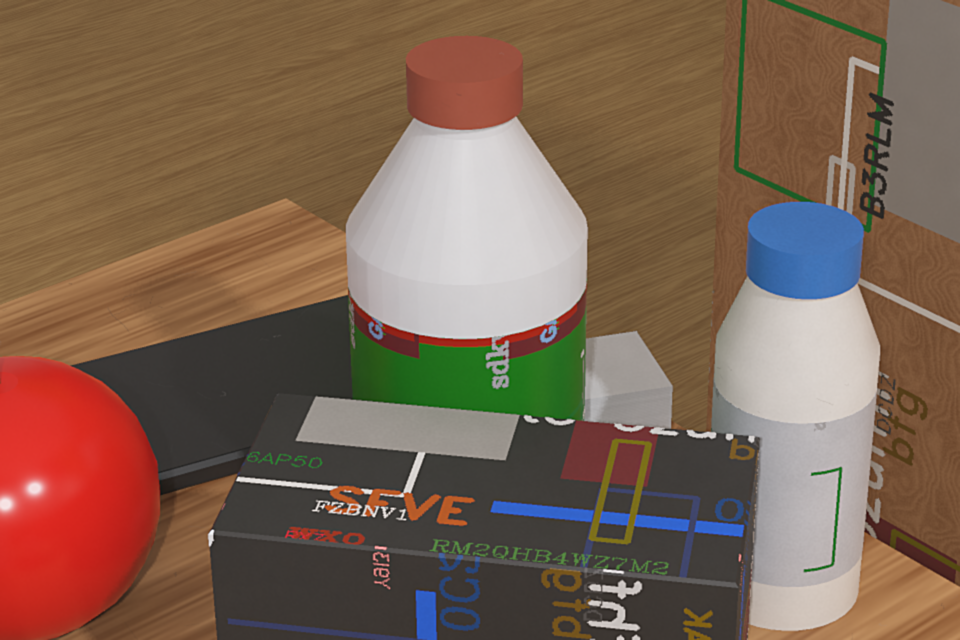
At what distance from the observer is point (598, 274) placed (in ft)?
8.276

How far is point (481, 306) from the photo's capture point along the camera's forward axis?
0.590 m

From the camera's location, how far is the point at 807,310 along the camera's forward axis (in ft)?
1.963

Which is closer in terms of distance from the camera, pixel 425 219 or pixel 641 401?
pixel 425 219

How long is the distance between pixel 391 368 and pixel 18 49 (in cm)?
256.3

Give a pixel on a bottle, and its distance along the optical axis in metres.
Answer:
(802, 408), 0.605 metres

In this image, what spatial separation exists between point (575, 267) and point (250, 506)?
0.358 ft

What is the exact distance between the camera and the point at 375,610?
1.821 ft

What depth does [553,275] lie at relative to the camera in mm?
596

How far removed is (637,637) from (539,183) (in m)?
0.124

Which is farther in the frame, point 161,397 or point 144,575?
point 161,397

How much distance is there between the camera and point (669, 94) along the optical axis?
2.929 metres

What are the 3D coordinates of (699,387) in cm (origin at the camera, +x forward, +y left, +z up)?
(231.8, -22.1, -6.8)

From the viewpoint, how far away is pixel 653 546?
0.545 metres

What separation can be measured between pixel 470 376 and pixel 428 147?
0.199 ft

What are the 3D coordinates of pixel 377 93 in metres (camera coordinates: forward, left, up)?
(2.940, 0.131, 0.289)

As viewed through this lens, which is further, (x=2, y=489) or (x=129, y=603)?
(x=129, y=603)

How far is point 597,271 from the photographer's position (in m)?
2.529
